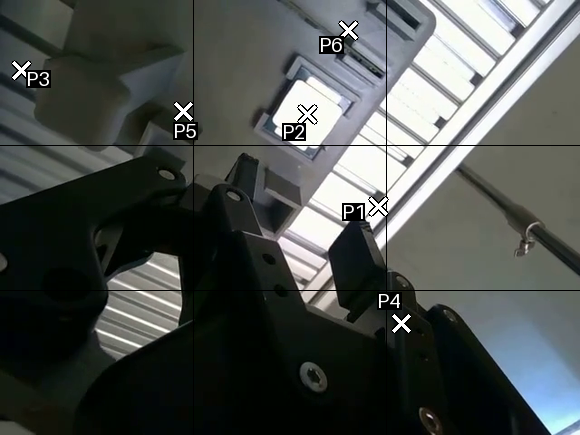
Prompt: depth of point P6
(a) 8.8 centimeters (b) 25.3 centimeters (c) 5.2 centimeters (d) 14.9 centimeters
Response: (b)

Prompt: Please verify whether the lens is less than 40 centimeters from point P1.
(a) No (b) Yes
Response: (b)

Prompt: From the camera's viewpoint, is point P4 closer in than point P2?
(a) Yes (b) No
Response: (a)

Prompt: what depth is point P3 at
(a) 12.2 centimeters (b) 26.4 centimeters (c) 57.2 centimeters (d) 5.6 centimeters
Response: (b)

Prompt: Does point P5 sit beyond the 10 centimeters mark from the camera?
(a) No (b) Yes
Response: (b)

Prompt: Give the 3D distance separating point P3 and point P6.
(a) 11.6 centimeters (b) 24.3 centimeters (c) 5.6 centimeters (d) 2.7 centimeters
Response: (b)

